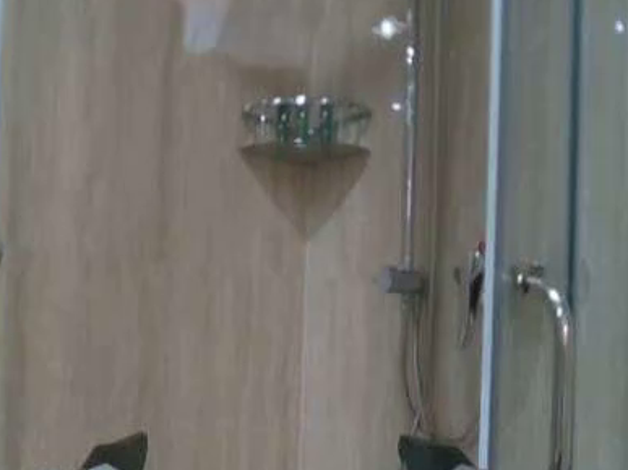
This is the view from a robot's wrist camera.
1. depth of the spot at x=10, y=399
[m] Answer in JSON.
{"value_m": 0.905}
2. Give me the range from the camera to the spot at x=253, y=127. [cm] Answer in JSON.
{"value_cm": 126.2}
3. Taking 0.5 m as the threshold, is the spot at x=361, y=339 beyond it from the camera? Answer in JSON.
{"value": true}
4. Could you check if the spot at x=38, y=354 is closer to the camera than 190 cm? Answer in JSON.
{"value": true}
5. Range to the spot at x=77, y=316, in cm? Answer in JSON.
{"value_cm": 99.4}
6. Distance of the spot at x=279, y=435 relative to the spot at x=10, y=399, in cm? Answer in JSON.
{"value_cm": 62.5}
